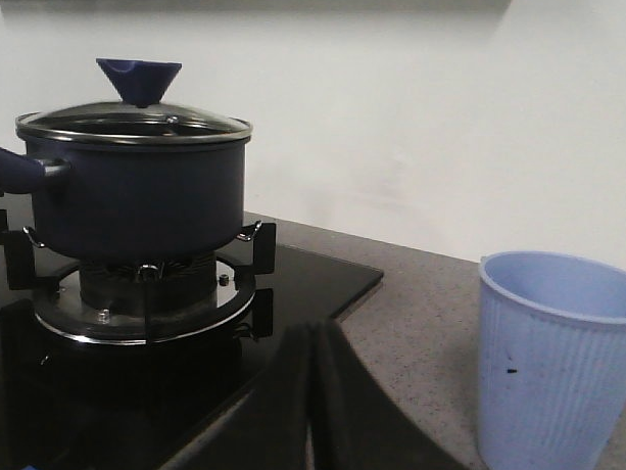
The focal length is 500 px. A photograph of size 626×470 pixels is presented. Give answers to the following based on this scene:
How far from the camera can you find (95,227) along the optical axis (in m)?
0.337

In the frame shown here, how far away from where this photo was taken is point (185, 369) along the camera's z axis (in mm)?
337

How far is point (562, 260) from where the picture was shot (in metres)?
0.278

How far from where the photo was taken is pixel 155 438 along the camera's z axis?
277 mm

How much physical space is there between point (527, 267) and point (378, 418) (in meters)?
0.239

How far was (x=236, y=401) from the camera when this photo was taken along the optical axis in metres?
0.303

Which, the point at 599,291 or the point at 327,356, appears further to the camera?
the point at 599,291

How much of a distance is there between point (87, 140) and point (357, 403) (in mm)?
295

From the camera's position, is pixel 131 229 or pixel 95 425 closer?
pixel 95 425

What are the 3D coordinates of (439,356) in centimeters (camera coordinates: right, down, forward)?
(9.5, 9.1, 37.8)

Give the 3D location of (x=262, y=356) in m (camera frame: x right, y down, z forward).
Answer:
(-0.035, 0.085, 0.355)

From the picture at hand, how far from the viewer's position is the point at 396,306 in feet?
1.493

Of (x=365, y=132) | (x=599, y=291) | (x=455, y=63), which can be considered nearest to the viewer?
(x=599, y=291)

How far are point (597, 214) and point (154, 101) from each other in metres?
0.424

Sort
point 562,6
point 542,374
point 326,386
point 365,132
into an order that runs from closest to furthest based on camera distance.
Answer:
point 326,386, point 542,374, point 562,6, point 365,132

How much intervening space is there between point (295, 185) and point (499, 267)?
0.408 metres

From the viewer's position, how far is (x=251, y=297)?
0.430 meters

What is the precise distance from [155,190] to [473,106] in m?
0.352

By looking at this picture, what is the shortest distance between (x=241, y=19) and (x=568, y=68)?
0.389 m

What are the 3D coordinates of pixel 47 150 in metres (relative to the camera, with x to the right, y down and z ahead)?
(-0.172, -0.055, 0.328)

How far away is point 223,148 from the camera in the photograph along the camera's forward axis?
35.5 centimetres

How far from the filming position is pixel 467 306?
457 mm

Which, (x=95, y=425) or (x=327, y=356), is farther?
(x=95, y=425)
